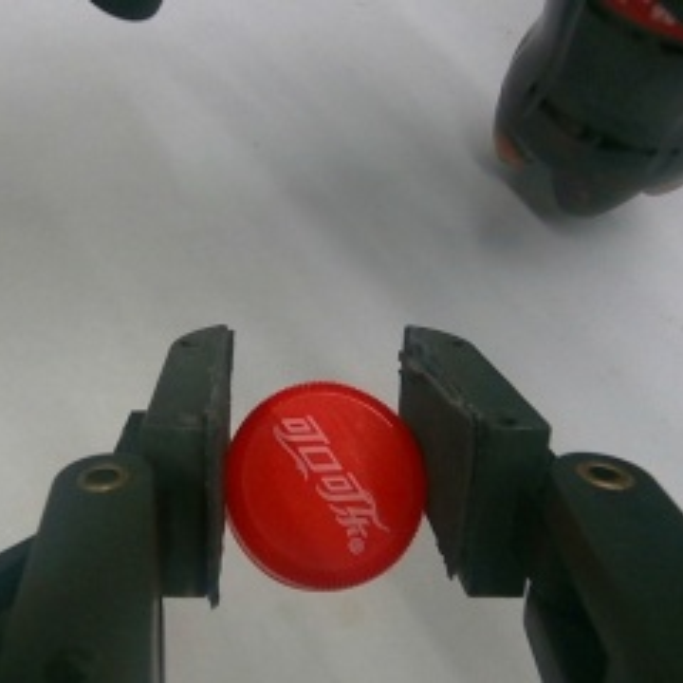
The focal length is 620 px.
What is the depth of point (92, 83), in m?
0.24
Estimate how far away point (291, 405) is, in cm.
9.1
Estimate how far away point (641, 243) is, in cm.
20.3
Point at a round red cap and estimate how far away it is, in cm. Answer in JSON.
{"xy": [323, 470], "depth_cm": 8.8}
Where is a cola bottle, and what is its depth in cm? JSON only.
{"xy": [641, 75], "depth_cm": 13.6}
